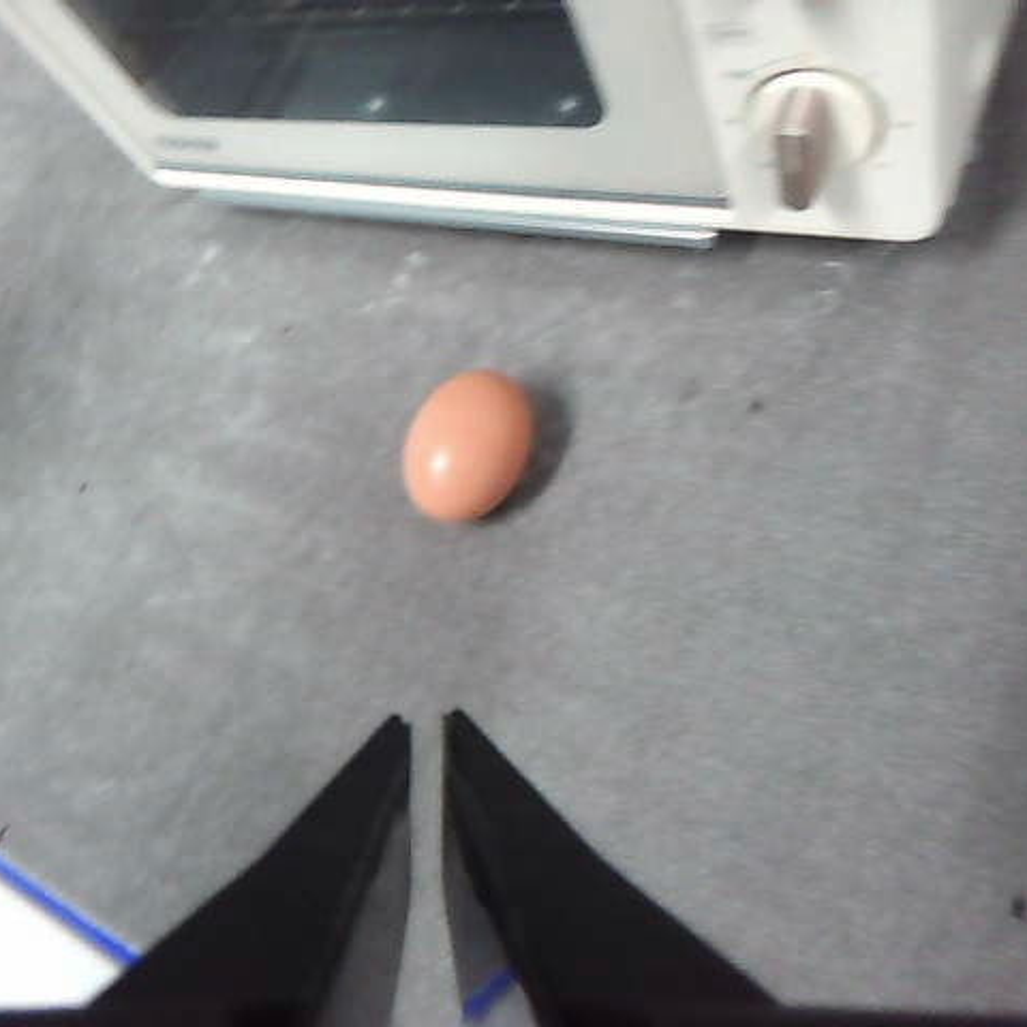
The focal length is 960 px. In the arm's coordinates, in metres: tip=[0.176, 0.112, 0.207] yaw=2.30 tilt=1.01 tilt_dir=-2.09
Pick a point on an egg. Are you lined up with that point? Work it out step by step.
Egg: at (469, 443)
Spot straight below the gripper: (725, 947)
Gap right in the picture ≈ -0.053 m
Gap up in the picture ≈ 0.156 m
Picture right, in the arm's axes = (cos(yaw), sin(yaw)) = (cos(2.30), sin(2.30)) = (-0.666, 0.746)
Picture up, in the arm's axes = (-sin(yaw), cos(yaw)) = (-0.746, -0.666)
Move = gap right * picture right + gap up * picture up = -0.053 * (-0.666, 0.746) + 0.156 * (-0.746, -0.666) = (-0.081, -0.143) m
Goal = tip + move = (0.176, 0.112) + (-0.081, -0.143) = (0.095, -0.031) m
Length of the move = sqrt((-0.081)^2 + (-0.143)^2) = 0.164 m
Lined up (within 0.02 m)? 0.164 >= 0.02, so no
